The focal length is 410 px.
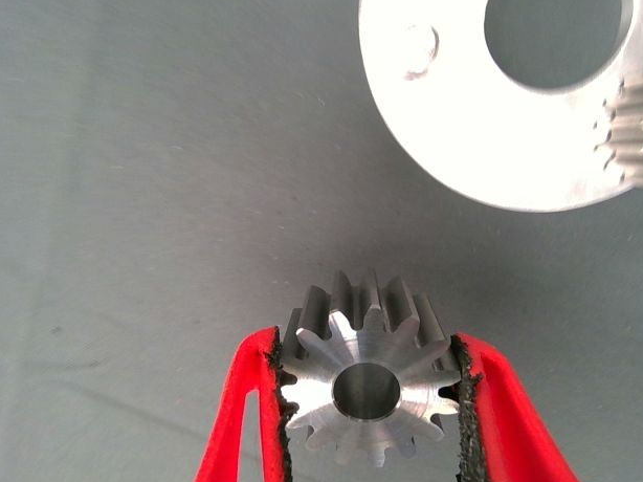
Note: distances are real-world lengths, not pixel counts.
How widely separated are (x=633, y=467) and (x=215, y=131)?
0.240m

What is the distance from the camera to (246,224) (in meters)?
0.174

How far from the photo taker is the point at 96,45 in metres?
0.163

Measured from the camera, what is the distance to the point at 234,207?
17.3 cm

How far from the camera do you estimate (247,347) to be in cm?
8.8

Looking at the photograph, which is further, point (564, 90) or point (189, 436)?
point (189, 436)

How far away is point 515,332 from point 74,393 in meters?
0.211

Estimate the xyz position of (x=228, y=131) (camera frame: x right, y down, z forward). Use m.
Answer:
(-0.038, -0.044, 0.166)

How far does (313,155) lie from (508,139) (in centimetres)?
7.5

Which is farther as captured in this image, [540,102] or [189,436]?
[189,436]

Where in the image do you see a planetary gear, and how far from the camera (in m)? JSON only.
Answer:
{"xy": [367, 382], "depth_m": 0.088}

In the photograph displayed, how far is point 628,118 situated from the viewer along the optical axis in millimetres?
143

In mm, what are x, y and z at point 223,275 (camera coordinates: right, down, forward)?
(-43, 15, 180)

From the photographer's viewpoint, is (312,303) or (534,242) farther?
(534,242)

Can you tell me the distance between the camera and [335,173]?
16.6 cm

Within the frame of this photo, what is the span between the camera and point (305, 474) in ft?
0.657

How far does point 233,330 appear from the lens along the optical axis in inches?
7.31

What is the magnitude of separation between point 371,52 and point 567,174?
0.086 metres
